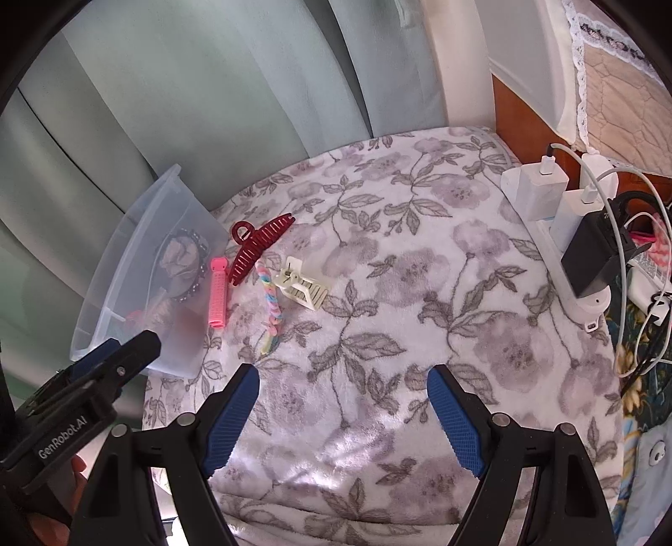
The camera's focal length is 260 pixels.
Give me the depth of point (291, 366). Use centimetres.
Relative to the camera, point (291, 366) sits at a depth of 25.3 centimeters.
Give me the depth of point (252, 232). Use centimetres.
Relative to the camera, point (252, 232) sits at a depth of 34.5 centimeters.
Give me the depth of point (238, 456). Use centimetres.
Relative to the camera, point (238, 456) sits at a depth of 22.4 centimeters.
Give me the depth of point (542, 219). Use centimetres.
Relative to the camera, point (542, 219) sits at a depth of 18.3 centimeters.
